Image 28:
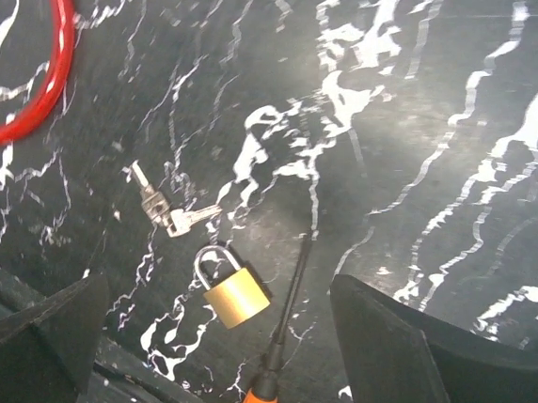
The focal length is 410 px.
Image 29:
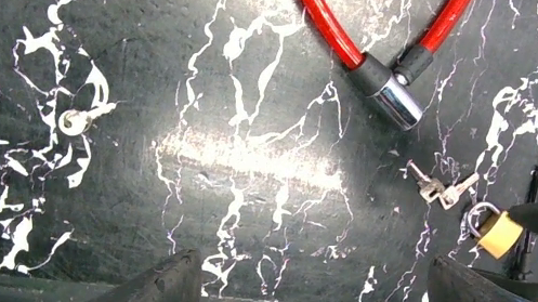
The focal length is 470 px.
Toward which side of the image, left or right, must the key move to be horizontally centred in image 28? right
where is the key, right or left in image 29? right
